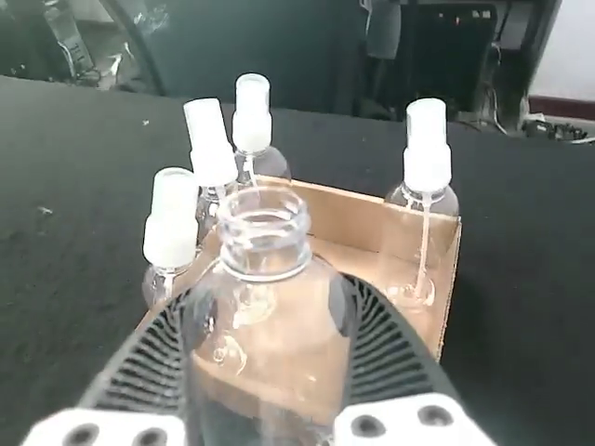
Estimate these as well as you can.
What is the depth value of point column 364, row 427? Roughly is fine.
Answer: 8 cm
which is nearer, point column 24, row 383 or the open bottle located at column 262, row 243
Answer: the open bottle located at column 262, row 243
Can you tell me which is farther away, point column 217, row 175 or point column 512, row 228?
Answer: point column 512, row 228
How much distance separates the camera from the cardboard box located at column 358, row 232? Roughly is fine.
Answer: 34 cm
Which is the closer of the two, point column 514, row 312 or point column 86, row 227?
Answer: point column 514, row 312
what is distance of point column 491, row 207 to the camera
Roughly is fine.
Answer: 35 cm
